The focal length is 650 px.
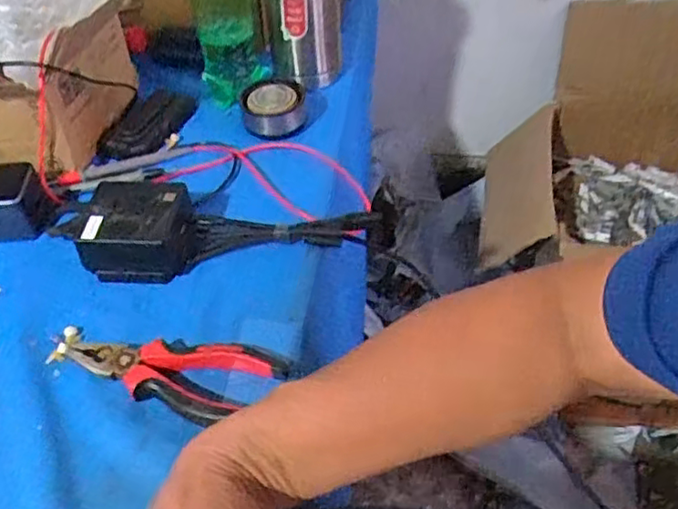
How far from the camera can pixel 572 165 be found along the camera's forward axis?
1061mm

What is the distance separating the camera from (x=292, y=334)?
19.26 inches

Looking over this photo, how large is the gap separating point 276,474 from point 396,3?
0.79 metres

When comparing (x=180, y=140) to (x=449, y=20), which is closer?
(x=180, y=140)

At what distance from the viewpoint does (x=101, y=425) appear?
433 millimetres

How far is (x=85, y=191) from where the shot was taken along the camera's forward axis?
23.67 inches

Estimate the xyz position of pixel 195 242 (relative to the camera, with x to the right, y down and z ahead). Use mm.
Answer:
(-117, -10, 532)

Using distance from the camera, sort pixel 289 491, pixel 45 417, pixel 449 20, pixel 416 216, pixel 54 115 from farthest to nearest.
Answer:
pixel 416 216, pixel 449 20, pixel 54 115, pixel 45 417, pixel 289 491

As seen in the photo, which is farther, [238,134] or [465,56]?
[465,56]

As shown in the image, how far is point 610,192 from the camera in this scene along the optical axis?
3.445 ft

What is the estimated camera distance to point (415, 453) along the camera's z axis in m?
0.36

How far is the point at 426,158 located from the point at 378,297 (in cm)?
25.5

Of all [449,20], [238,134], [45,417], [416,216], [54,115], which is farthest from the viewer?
[416,216]

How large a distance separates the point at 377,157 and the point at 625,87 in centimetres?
38.8

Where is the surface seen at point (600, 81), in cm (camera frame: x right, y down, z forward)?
(39.2, -25.8, 98.0)

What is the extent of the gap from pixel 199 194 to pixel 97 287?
131mm

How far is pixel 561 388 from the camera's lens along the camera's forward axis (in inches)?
14.35

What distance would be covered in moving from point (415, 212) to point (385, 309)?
18.3 centimetres

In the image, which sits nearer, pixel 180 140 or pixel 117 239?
pixel 117 239

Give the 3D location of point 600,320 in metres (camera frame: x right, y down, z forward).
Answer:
(0.142, 0.036, 0.357)

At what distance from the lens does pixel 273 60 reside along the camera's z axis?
705 mm

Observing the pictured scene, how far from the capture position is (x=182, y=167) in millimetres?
626

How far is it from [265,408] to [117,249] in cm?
23.1
